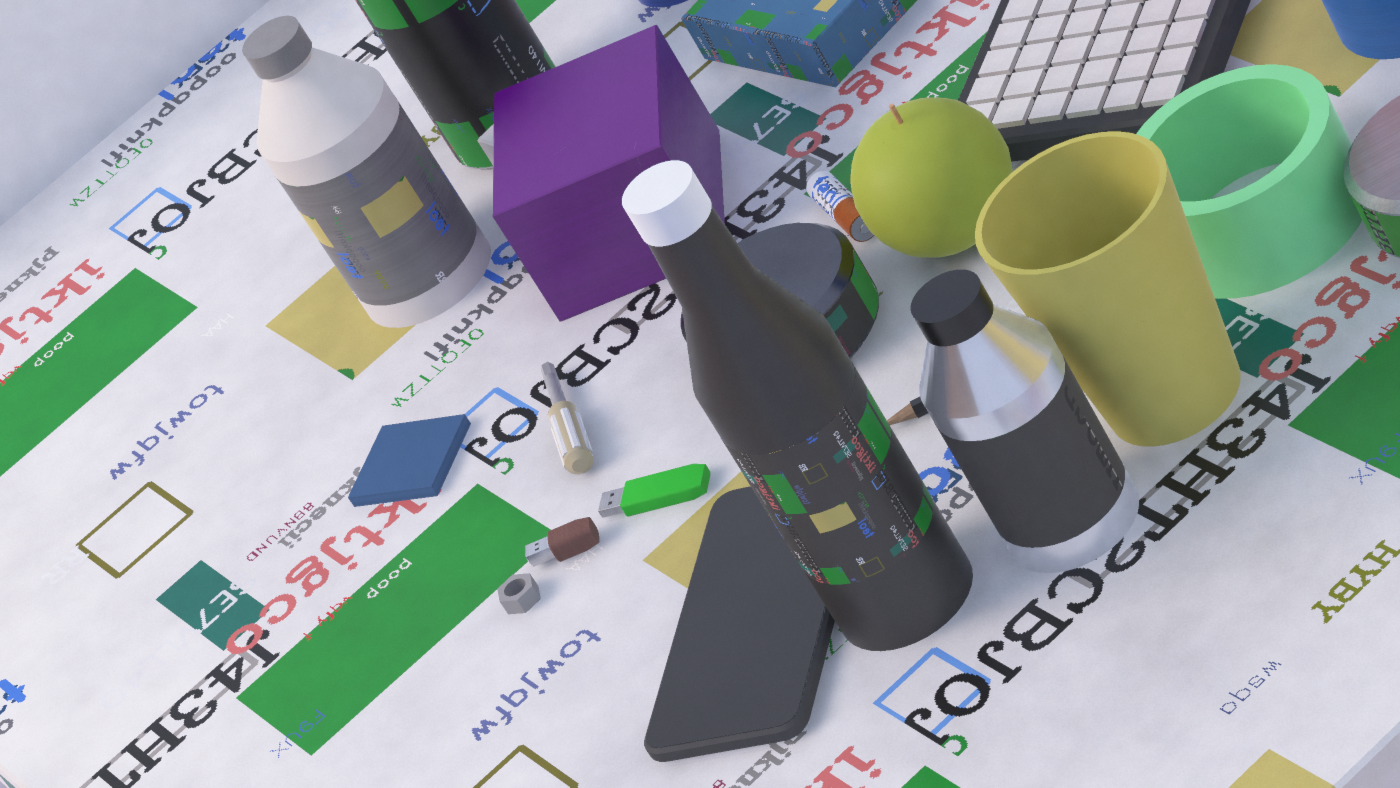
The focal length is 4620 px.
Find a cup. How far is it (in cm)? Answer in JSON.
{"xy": [1115, 283], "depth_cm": 182.6}
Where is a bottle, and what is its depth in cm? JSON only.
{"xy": [363, 179], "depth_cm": 216.1}
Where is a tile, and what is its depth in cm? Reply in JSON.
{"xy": [409, 460], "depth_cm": 211.9}
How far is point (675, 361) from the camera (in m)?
2.09
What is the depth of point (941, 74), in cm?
216.4
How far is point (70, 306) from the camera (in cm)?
237.2
